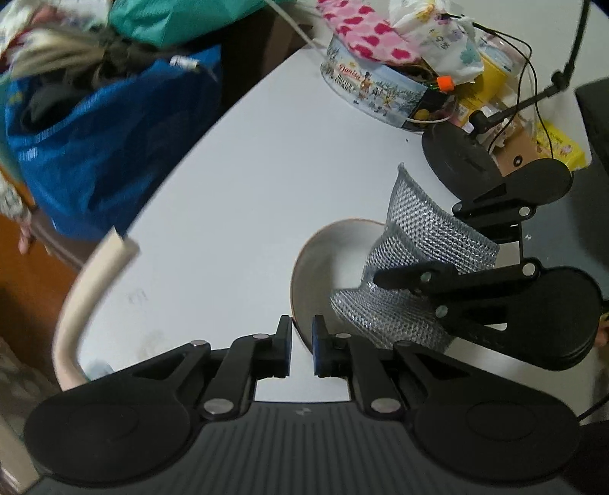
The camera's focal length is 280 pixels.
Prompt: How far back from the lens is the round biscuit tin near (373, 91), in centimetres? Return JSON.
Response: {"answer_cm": 34.7}

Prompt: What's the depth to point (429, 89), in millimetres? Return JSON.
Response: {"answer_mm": 322}

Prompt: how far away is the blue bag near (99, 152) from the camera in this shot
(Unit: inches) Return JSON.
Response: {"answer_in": 10.8}

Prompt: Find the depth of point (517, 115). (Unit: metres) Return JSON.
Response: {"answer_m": 0.392}

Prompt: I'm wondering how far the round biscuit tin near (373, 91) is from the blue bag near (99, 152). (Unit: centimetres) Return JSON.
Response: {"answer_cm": 38.0}

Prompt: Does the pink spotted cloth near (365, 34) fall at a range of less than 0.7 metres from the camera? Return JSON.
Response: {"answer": true}

